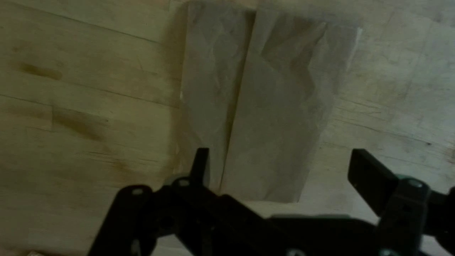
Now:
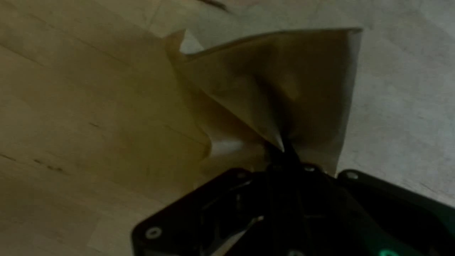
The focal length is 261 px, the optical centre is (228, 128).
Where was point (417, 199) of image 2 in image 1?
on the gripper
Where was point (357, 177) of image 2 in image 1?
on the gripper
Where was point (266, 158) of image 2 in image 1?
moved
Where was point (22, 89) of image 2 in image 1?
[173, 129]
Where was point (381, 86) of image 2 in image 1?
[443, 68]
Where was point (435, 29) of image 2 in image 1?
out of view
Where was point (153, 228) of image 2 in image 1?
on the gripper
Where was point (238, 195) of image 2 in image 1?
on the gripper
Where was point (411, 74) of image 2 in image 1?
out of view
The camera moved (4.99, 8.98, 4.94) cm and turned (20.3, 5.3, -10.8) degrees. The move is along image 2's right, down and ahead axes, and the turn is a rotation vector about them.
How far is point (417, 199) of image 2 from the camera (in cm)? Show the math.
Match in image 1: it moves with the camera, so can't triangulate
Estimated depth ≈ 10.3 cm
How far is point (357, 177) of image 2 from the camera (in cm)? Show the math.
Match in image 1: it moves with the camera, so can't triangulate
Estimated depth ≈ 11.8 cm
